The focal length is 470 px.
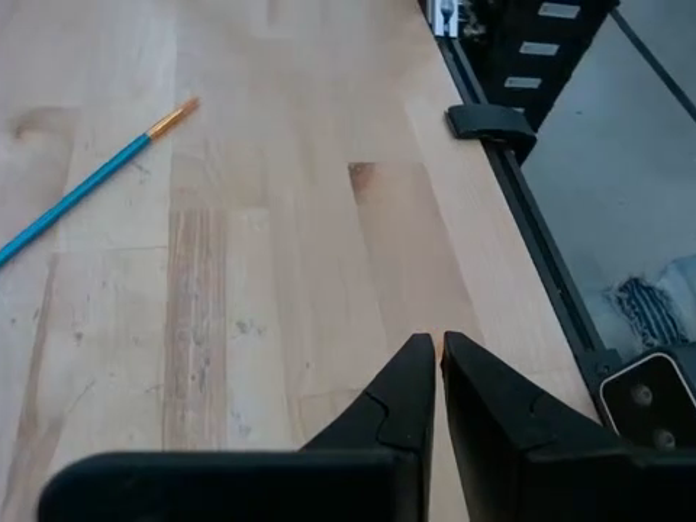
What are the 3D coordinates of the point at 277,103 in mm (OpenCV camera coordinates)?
(-43, -97, 294)

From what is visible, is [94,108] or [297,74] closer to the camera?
[94,108]

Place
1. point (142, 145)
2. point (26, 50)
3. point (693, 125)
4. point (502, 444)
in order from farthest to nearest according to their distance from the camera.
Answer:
point (693, 125) > point (26, 50) > point (142, 145) > point (502, 444)

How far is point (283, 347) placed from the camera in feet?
0.675

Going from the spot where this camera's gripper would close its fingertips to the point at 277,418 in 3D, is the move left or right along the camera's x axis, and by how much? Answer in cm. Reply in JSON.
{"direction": "left", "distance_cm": 4.8}

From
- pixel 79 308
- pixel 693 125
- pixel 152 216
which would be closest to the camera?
pixel 79 308

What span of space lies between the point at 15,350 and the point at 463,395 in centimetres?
18.5

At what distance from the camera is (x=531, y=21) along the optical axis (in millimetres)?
476

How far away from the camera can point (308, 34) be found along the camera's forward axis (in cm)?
34.1

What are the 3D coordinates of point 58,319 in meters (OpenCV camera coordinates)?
(-0.117, 0.024, 0.201)

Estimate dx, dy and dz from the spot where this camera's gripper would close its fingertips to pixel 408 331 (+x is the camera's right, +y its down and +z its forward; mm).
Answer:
(8, 13, 109)

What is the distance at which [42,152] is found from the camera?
0.249 m

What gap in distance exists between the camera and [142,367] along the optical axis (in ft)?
0.638

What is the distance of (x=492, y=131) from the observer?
302 mm

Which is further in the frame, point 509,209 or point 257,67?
point 257,67

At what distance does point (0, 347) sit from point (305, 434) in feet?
0.402

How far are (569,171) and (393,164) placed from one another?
4.908ft

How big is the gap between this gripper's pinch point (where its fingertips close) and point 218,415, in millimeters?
113

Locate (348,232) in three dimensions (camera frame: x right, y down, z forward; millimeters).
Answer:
(1, -15, 245)

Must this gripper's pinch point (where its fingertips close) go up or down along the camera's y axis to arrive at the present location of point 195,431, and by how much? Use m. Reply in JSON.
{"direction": "down", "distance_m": 0.045}

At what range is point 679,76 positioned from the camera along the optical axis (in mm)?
2048

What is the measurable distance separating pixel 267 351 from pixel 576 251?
1360 mm

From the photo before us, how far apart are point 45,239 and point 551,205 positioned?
1472 mm

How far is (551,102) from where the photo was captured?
1.850ft

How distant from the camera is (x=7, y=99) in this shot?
0.876ft

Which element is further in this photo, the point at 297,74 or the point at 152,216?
the point at 297,74

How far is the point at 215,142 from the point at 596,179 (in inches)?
63.12
